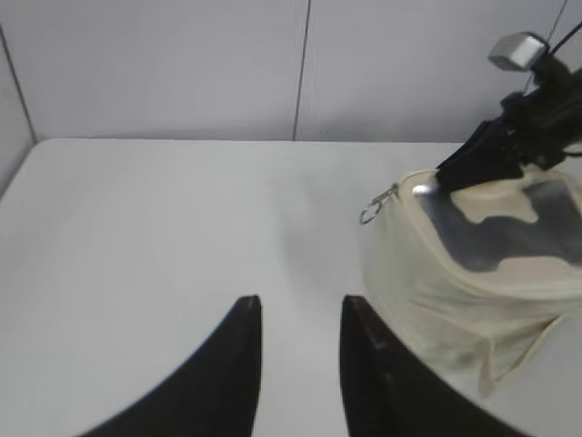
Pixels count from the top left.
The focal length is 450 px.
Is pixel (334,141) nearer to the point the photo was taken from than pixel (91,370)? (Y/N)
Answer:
N
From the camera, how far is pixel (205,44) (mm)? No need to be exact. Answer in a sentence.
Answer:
It's about 640 mm away.
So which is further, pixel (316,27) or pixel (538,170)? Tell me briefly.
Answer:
Pixel (316,27), by depth.
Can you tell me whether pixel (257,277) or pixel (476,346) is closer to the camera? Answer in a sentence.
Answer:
It looks like pixel (476,346) is nearer.
